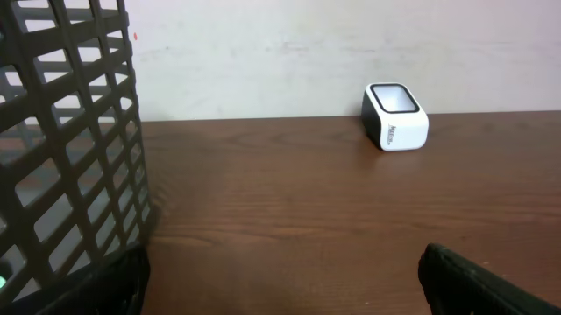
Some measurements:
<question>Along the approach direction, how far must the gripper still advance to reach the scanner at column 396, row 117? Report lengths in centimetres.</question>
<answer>38.9 centimetres from the fingertips.</answer>
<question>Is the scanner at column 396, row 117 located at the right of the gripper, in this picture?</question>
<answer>yes</answer>
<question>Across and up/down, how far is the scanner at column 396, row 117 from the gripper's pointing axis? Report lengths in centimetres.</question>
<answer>Shift 19.1 centimetres to the right and 7.7 centimetres down.</answer>
